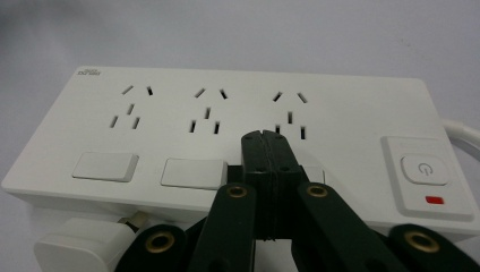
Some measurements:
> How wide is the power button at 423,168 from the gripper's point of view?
19 mm.
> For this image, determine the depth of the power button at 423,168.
107 mm.
